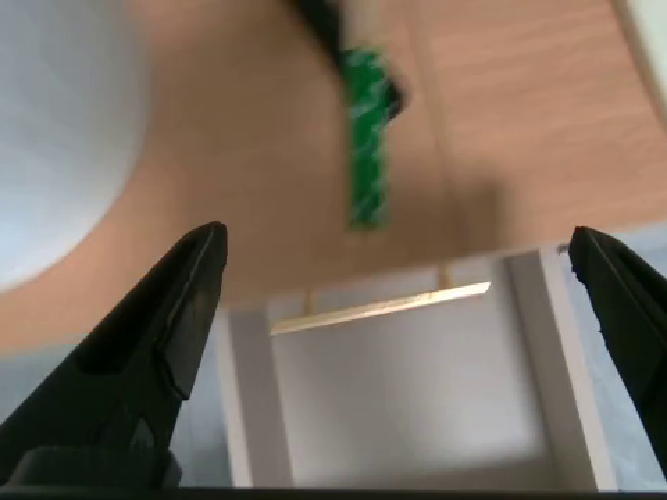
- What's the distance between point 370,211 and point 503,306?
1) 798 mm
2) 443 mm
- 2
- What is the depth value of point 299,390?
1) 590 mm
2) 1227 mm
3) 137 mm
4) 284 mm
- 1
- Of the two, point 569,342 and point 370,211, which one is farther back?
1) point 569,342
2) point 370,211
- 1
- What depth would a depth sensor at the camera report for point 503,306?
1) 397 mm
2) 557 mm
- 2
